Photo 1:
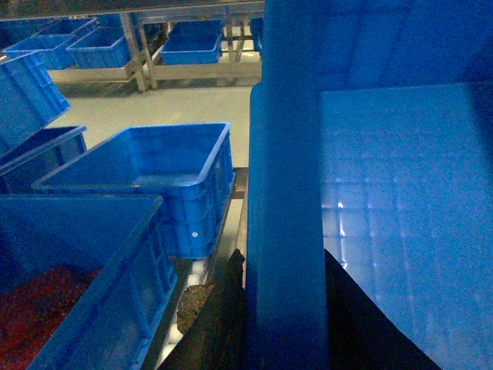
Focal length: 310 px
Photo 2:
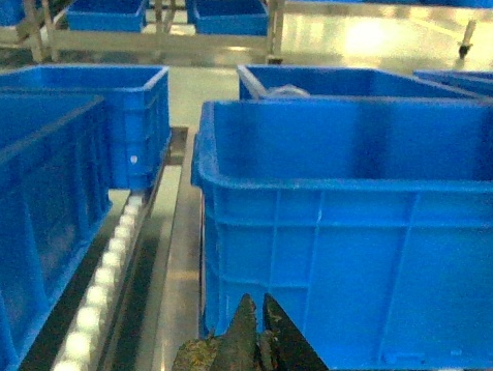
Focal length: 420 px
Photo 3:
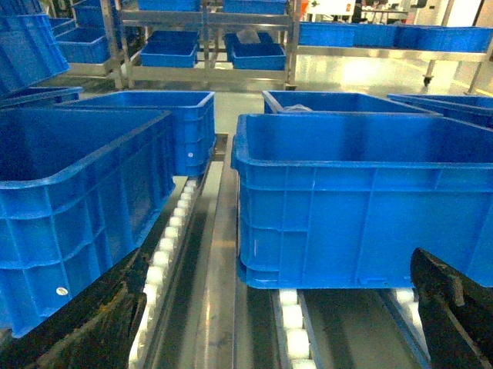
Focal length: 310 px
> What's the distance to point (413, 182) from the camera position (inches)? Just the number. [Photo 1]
9.4
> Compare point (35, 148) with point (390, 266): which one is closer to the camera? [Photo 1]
point (390, 266)
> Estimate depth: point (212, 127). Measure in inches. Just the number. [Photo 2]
16.5
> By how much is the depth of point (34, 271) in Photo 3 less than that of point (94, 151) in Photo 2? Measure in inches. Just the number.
10.3
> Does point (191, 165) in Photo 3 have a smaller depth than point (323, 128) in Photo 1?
no
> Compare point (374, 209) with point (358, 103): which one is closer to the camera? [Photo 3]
point (374, 209)
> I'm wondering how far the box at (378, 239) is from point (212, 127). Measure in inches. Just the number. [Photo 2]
8.1
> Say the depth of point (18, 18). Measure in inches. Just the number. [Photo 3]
32.0
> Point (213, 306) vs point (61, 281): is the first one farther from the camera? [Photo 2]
no
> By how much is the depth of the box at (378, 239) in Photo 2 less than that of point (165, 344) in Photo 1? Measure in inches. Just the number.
6.4
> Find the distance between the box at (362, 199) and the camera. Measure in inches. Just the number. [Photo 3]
12.8
